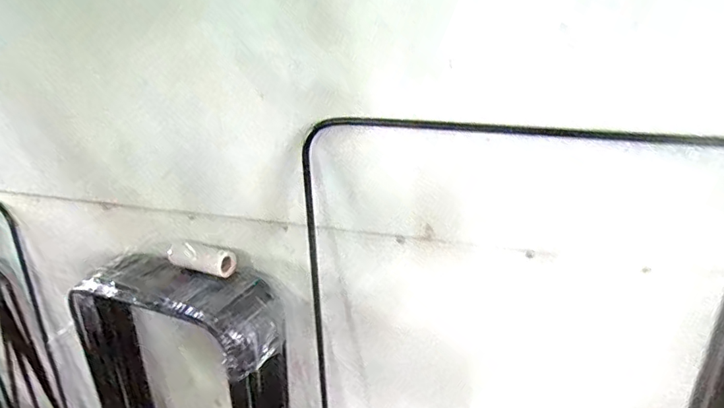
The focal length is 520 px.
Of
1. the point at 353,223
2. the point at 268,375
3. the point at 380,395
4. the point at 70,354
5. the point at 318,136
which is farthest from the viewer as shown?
the point at 70,354

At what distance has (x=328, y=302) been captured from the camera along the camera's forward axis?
787 millimetres

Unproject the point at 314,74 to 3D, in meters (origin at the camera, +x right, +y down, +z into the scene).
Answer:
(-0.057, -0.154, 0.623)

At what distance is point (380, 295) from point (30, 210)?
0.707 meters

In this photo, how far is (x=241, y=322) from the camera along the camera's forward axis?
0.759m

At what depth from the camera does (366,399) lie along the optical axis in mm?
924

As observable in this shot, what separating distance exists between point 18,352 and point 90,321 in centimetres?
73.5

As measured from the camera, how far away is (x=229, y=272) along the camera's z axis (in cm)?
80.1

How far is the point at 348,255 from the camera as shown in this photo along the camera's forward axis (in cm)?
73.1

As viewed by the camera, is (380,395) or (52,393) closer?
(380,395)

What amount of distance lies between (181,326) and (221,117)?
45.8 cm

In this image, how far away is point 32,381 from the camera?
1438 mm

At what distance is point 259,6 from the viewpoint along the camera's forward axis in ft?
2.310

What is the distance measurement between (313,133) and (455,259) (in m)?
0.263

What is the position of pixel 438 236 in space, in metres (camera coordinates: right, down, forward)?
(0.103, 0.043, 0.699)

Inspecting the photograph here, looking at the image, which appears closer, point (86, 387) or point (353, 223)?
point (353, 223)

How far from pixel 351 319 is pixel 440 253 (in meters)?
0.198

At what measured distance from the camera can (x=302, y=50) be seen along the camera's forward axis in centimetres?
60.2

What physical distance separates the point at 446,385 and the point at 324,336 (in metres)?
0.234

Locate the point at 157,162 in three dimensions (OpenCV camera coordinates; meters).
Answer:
(-0.365, -0.073, 0.927)

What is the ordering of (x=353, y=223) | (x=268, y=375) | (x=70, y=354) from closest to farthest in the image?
1. (x=353, y=223)
2. (x=268, y=375)
3. (x=70, y=354)

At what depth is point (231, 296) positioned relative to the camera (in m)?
0.781

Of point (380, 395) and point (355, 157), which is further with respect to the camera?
point (380, 395)
